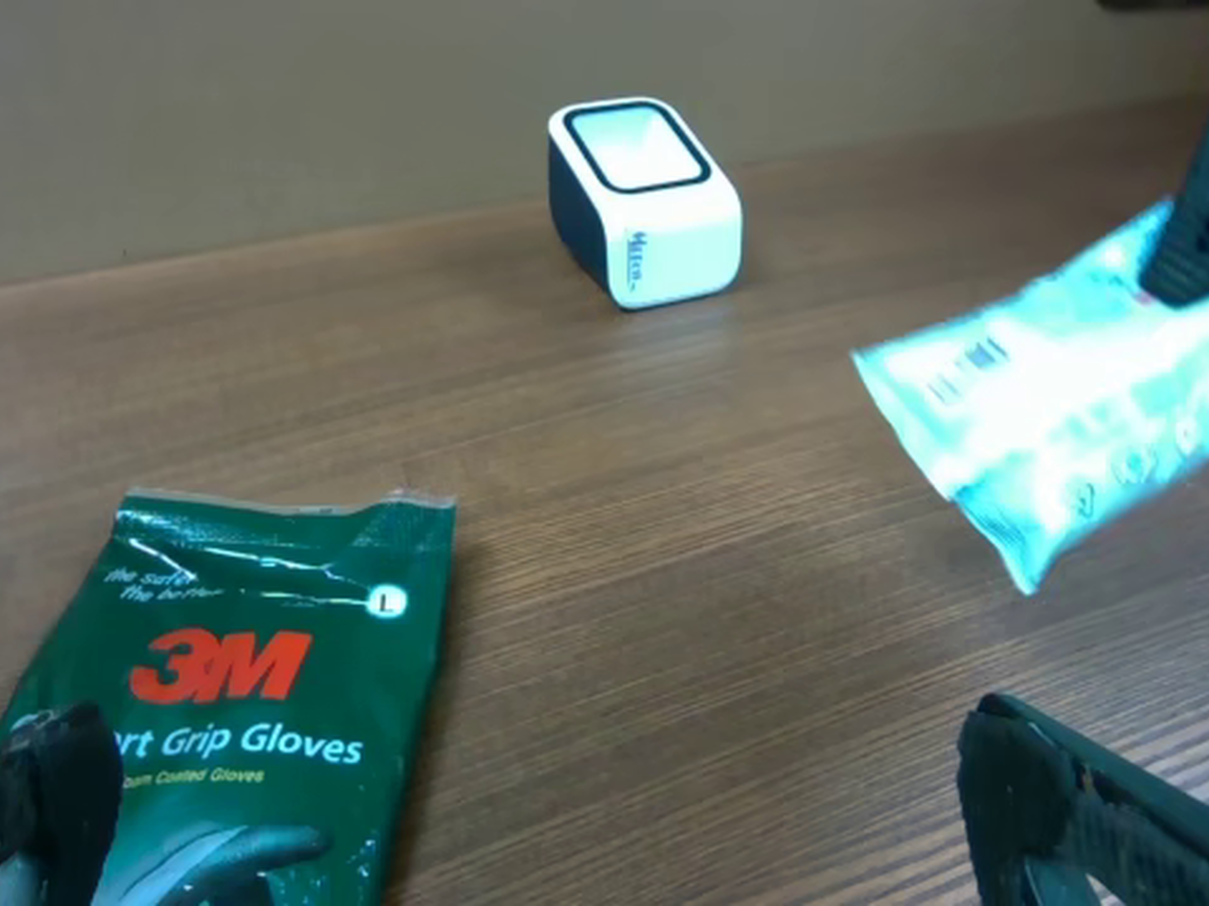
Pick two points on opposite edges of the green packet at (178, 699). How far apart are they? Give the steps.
True size ≈ 13.7 cm
Endpoints: (14, 696), (425, 704)
Size in the image = √((425 - 14)² + (704 - 696)²) = 411 px
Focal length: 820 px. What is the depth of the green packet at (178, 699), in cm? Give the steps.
Distance from the camera = focal length × true size / size in the image = 820 × 13.7 / 411 = 27.3 cm
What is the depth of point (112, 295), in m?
0.51
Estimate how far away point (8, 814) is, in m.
0.07
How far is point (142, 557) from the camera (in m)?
0.31
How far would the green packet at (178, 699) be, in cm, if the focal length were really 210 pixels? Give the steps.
Distance from the camera = focal length × true size / size in the image = 210 × 13.7 / 411 = 7.0 cm
